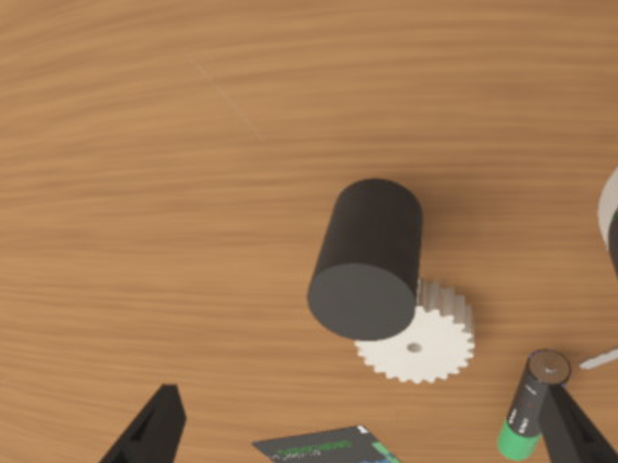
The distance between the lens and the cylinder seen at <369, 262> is six inches.
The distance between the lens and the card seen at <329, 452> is twelve inches.
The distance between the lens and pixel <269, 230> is eight inches.
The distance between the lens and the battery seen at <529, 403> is eight inches.
